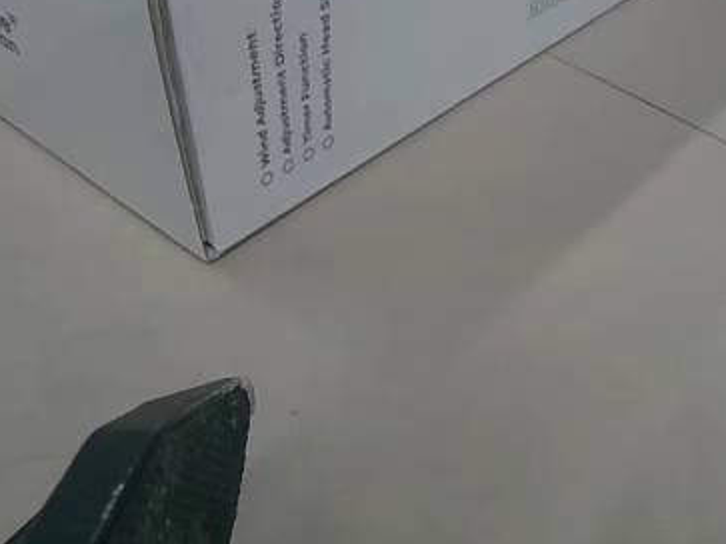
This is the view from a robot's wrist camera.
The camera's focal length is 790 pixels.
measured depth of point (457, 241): 20 cm
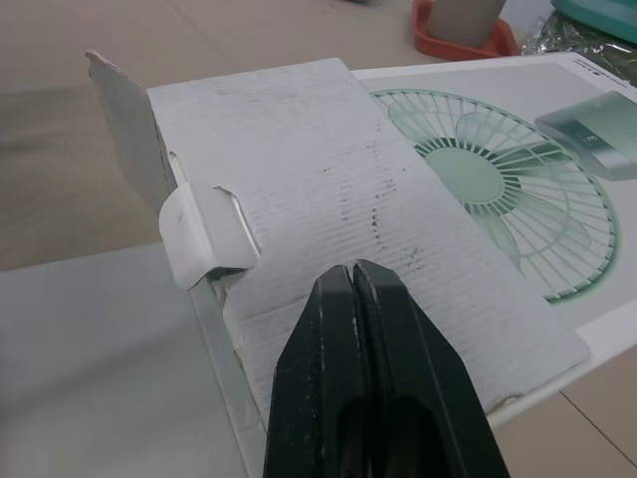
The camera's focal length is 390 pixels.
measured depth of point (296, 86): 16 cm
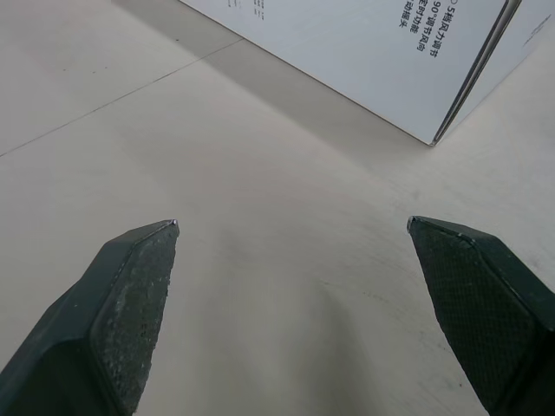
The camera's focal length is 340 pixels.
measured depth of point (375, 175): 16 cm
